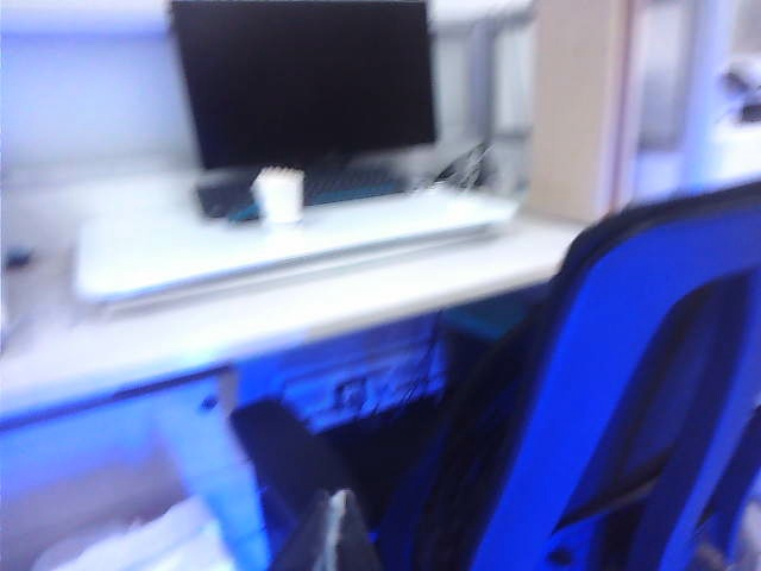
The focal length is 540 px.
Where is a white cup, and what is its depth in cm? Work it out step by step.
Location: (280, 193)
Endpoints: (255, 196), (303, 196)
Span in the image = 303 - 255 = 48 px
True span ≈ 8.2 cm
Distance = focal length · true span / span in the image = 540 · 8.2 / 48 = 92.2 cm
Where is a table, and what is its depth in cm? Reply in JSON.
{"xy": [238, 322], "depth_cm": 69.3}
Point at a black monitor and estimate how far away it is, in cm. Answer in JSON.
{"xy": [304, 77], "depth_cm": 104.7}
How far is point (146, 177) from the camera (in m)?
1.098
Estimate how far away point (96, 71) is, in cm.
101.6
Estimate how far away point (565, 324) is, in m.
0.257
